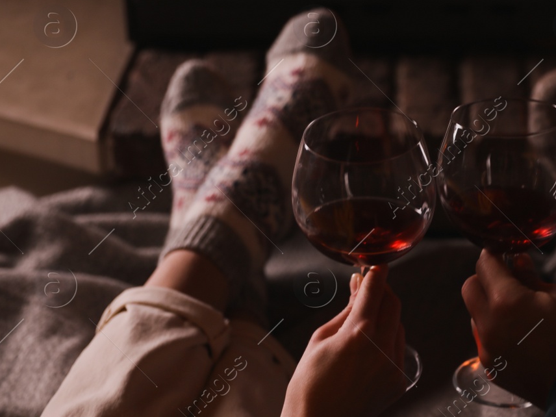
Query: Give me the range from the camera to the wine glass located at (507, 193). Report lengths in cm.
Result: approx. 84 centimetres
